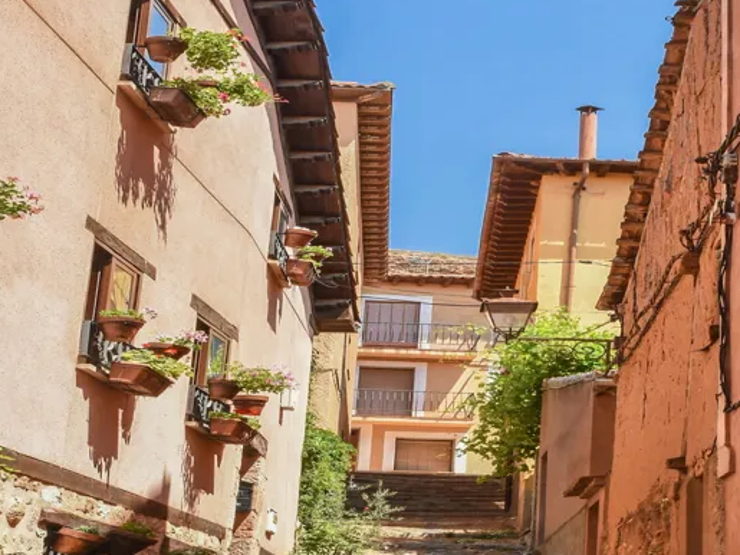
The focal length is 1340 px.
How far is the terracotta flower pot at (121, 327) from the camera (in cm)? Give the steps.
Edge pixels: (97, 320), (144, 325)
Actual span ≈ 36.7 cm
Span in the image = √((144 − 97)² + (325 − 320)²) = 47 px
Distance = focal length × actual span ÷ span in the image = 1340 × 36.7 ÷ 47 = 1046.3 cm
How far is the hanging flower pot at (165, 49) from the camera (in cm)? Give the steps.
Edge pixels: (143, 47), (186, 47)
Actual span ≈ 36.5 cm
Span in the image = 186 − 143 = 43 px
Distance = focal length × actual span ÷ span in the image = 1340 × 36.5 ÷ 43 = 1137.4 cm
